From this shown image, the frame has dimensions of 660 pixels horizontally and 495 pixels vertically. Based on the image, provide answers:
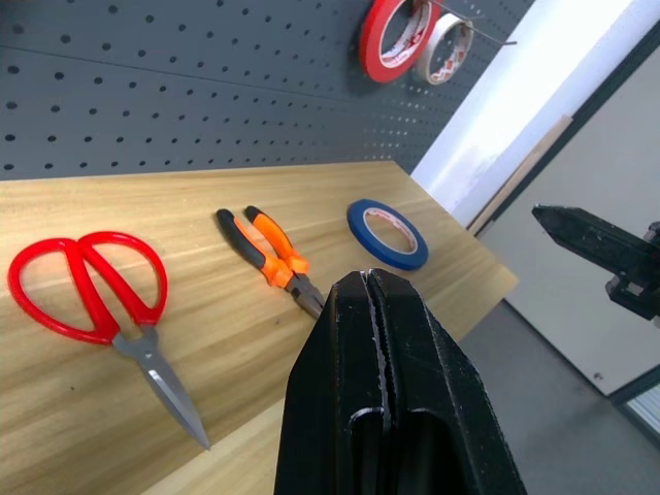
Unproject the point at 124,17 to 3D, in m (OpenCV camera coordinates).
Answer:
(-0.129, -0.150, 0.263)

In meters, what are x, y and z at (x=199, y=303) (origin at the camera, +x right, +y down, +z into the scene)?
(-0.091, 0.042, 0.297)

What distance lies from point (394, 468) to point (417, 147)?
2.439 ft

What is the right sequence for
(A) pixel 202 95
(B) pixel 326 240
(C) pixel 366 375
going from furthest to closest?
(B) pixel 326 240 > (A) pixel 202 95 > (C) pixel 366 375

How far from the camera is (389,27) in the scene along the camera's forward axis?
437 mm

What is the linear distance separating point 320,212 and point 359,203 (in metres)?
0.070

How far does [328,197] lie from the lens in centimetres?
50.8

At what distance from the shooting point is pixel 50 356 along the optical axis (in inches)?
8.78

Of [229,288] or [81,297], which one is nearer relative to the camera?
[81,297]

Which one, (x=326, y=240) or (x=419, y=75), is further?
(x=419, y=75)

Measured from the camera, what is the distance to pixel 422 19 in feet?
1.458

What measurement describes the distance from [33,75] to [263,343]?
231mm

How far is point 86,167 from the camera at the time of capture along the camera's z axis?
1.069 feet

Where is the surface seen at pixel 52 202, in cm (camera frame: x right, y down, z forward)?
(-20.0, -3.2, 29.7)

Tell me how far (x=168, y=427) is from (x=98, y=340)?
0.066 meters

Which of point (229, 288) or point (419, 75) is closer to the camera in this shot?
point (229, 288)

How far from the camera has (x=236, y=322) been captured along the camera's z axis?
303 millimetres

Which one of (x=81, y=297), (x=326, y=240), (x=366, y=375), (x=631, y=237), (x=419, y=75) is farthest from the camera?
(x=419, y=75)

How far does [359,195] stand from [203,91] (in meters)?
0.266

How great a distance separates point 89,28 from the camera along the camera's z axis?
9.99 inches

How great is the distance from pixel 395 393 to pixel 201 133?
1.201ft

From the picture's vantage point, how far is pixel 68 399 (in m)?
0.213

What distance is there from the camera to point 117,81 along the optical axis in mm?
291
